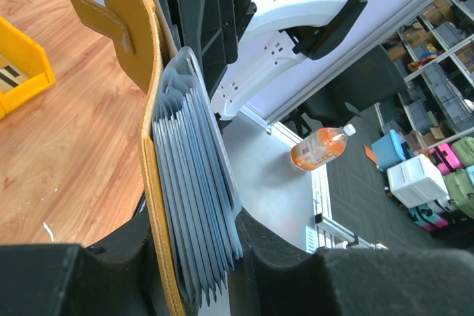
> How far does the orange bottle extend at its longest? [cm] A rough figure will do. Just the number.
20
> I need the width of the orange bottle. [cm] A rough figure will do. Just the number.
10
